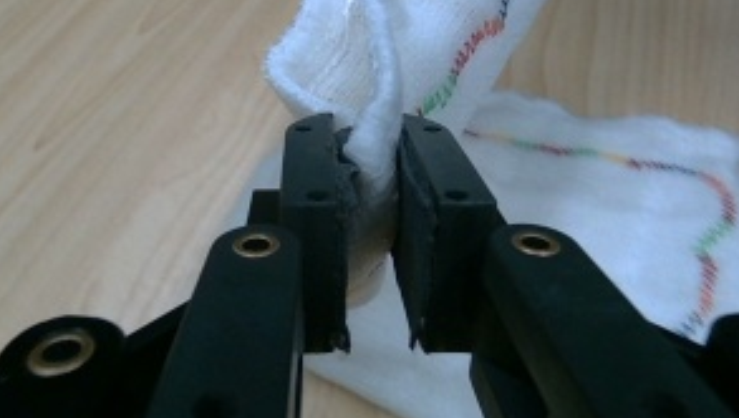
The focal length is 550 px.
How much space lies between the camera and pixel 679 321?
18.3cm

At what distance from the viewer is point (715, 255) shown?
195mm

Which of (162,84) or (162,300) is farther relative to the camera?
(162,84)

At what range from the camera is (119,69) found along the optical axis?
24.4 centimetres

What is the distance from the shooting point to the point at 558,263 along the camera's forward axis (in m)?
0.069

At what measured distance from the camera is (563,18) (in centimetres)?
25.6

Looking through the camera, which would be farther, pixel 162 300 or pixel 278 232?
pixel 162 300

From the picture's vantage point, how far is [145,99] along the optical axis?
0.767 feet

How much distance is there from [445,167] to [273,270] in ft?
0.105

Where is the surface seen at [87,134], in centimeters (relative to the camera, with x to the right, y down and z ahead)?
(-12.1, -3.2, 22.4)

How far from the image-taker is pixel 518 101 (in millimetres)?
230

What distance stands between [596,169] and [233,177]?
0.455 ft

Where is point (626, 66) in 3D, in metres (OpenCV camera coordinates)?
(0.110, -0.061, 0.240)

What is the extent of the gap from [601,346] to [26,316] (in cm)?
19.2

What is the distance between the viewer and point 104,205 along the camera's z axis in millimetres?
206

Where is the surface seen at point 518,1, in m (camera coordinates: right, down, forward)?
(0.035, -0.049, 0.129)

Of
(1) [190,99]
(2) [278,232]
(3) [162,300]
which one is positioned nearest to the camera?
(2) [278,232]

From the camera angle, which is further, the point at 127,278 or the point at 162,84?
the point at 162,84

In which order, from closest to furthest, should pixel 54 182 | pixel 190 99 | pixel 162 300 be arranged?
pixel 162 300
pixel 54 182
pixel 190 99

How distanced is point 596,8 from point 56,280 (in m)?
0.259

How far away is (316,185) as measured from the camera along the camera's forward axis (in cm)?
7.7

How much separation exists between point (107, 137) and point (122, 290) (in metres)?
0.073
